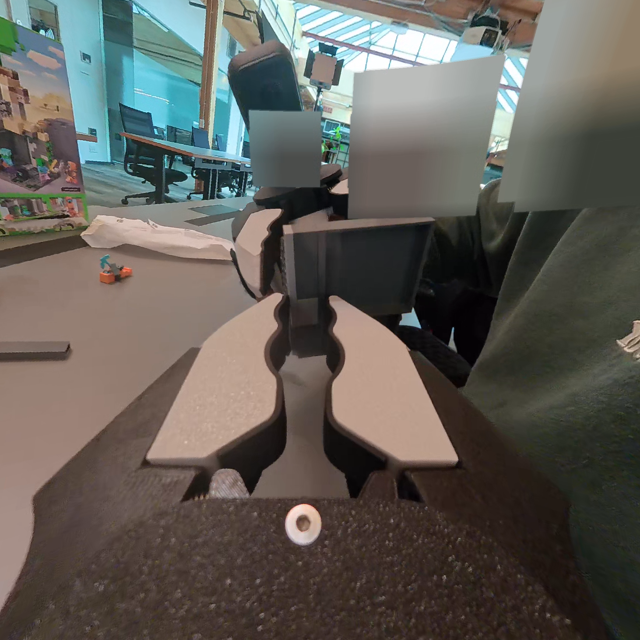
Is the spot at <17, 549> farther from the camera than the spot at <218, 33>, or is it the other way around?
the spot at <218, 33>

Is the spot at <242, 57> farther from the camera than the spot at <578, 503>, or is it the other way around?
the spot at <242, 57>

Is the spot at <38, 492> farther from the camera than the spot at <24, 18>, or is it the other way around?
the spot at <24, 18>

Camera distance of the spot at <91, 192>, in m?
3.415 meters

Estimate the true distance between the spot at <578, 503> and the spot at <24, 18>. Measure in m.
6.341 meters

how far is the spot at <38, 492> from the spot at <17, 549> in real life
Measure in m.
0.026 meters

